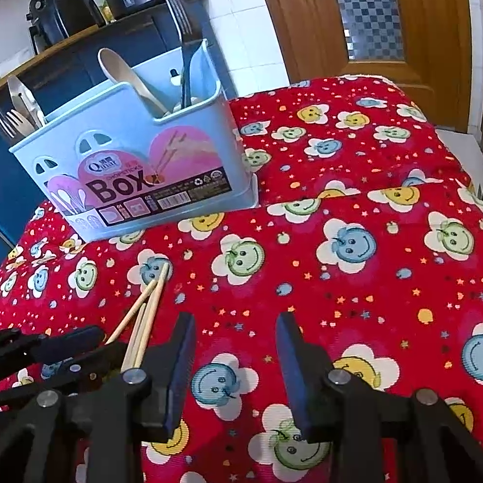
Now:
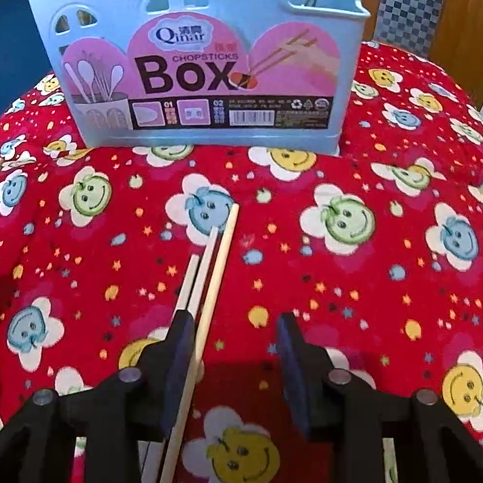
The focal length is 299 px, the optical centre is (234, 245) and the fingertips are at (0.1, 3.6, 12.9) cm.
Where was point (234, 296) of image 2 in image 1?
[167, 327]
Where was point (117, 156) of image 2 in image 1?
[100, 247]
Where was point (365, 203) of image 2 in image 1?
[257, 241]
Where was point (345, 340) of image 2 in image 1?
[237, 347]
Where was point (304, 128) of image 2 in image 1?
[214, 196]
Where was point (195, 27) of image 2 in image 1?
[107, 158]
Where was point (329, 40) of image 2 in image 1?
[195, 130]
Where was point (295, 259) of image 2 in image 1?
[207, 295]
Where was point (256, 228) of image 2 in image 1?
[183, 278]
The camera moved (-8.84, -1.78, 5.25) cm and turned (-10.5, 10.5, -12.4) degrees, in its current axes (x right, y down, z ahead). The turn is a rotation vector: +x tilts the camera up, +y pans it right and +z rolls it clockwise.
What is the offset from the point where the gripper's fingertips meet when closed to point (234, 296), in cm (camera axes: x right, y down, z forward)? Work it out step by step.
Same point in image 1: (167, 327)
Lens distortion: small
Corrected for the turn = (167, 327) rotated by (10.5, -10.5, 12.4) degrees = (98, 251)
Parallax in x = 98 − 234 = -136 px
Pixels from centre = 98 − 234 = -136 px
Depth = (focal length × move right − pixels from centre × move ahead) ÷ parallax = (299 × (-8.84) − (-136) × 5.25) ÷ (-136) = (-2643.16 − (-714)) ÷ (-136) = -1929.16 ÷ (-136) = 14.2 cm
Right of the camera = (x − centre x) × depth ÷ focal length = (234 − 234) × 14.2 ÷ 299 = 0.0 cm
Down from the camera = (y − centre y) × depth ÷ focal length = (296 − 245) × 14.2 ÷ 299 = 2.4 cm
Offset = (right, down, depth) − fingertips = (0.0, 2.4, 14.2) − (0.1, 3.6, 12.9) = (-0.1, -1.2, 1.3) cm
Would the fingertips close on that exact spot? no
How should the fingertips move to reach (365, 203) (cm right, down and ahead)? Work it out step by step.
Same point in image 1: (257, 241)
Lens distortion: too large to triangulate
Depth ≈ 15.2 cm
Right of the camera ≈ 7.2 cm
Down from the camera ≈ -2.3 cm
Offset = (right, down, depth) − fingertips = (7.2, -2.3, 15.2) − (0.1, 3.6, 12.9) = (7.1, -5.9, 2.3) cm
Would the fingertips close on that exact spot? no
